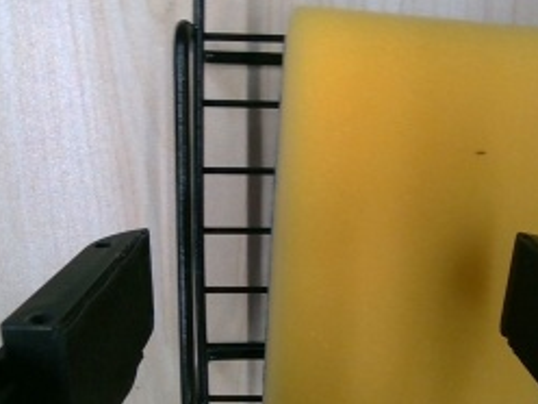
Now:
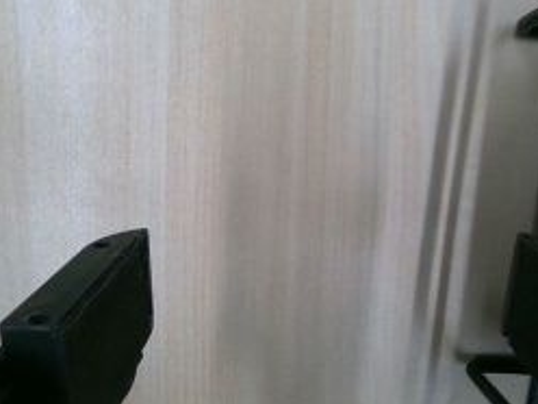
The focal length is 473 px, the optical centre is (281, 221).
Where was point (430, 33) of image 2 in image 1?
[126, 67]
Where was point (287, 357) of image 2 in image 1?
hidden
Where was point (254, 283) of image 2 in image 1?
[4, 295]
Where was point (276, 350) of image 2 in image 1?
hidden
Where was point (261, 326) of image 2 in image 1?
hidden
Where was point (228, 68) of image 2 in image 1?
out of view
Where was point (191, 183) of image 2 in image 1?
out of view
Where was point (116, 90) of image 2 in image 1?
out of view
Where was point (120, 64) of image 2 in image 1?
out of view
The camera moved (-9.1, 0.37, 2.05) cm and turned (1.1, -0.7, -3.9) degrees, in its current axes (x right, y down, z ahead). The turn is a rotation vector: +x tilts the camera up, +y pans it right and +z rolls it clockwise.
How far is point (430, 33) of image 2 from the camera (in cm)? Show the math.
Match in image 1: (126, 67)
Lens distortion: small
With the camera's turn undone = (126, 67) rotated by (-1.1, 0.7, 3.9) degrees = (144, 68)
Disparity in x = 144 − 430 = -286 px
Pixels from centre = 144 − 281 = -137 px
Depth = (focal length × move right − pixels from centre × move ahead) / disparity = (473 × (-9.1) − (-137) × 2.05) / (-286) = (-4304.3 − (-280.85)) / (-286) = -4023.45 / (-286) = 14.1 cm
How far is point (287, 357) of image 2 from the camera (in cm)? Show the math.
Match in image 1: hidden, so can't triangulate
Depth ≈ 15.4 cm
